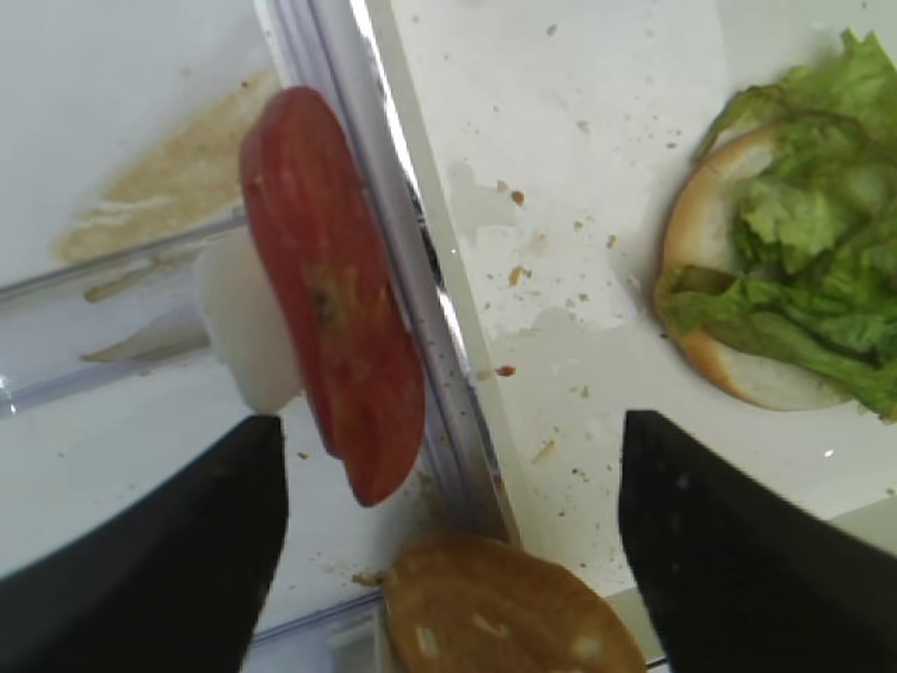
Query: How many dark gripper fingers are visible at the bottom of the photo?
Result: There are two dark gripper fingers visible.
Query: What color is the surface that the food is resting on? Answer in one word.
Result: White
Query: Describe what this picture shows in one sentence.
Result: A robot gripper's dark fingers are above a messy white surface with crumbs and stains, where there is a long red food item, a round piece of bread topped with green lettuce, and a brown bread-like item at the bottom.
Query: What advance is still needed to bring the fingertips level with the spot at (330, 282)? In centimetres, please. Answer in JSON.
Result: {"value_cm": 2.7}
Query: Tell me if the spot at (330, 282) is further right than the fingers. Answer in JSON.
Result: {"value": false}
